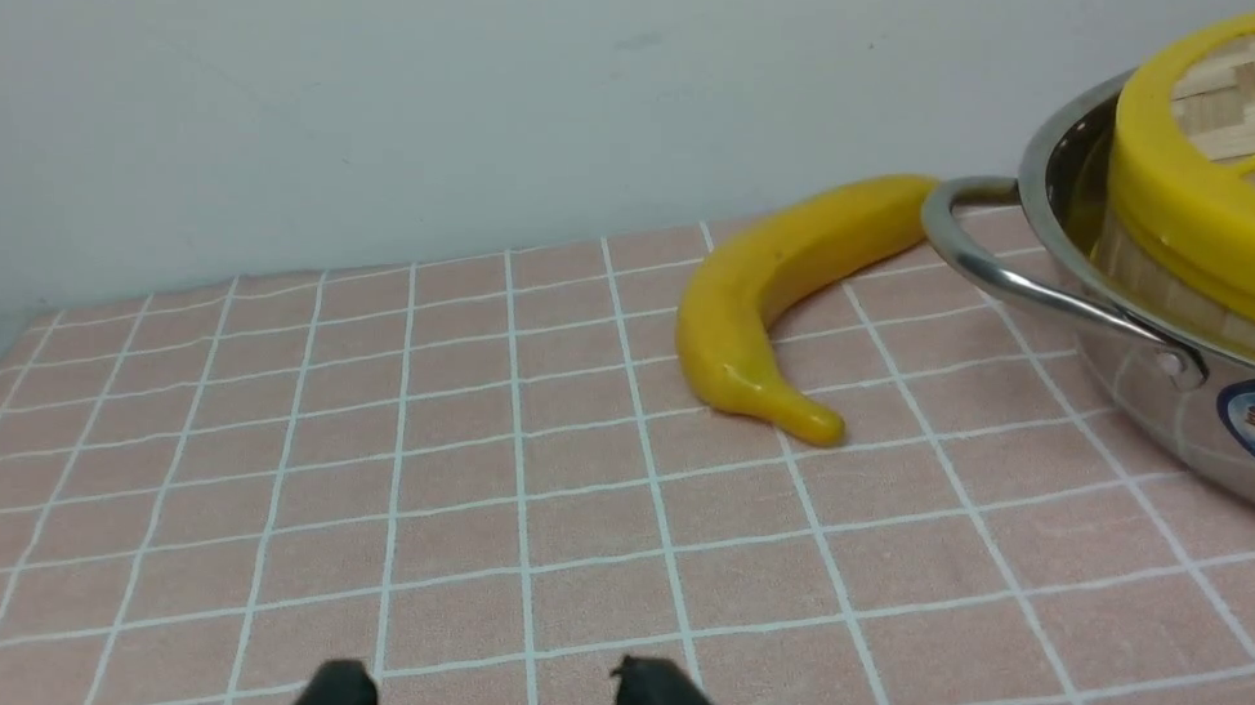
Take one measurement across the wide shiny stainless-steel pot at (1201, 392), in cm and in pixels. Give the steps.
Actual size ≈ 12.2 cm
Edge pixels: (1025, 153), (1211, 480)
Size in the image = √((1211 - 1025)² + (480 - 153)²) = 376 px
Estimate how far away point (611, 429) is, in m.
0.43
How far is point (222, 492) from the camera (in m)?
0.43
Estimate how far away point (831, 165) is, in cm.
54.2
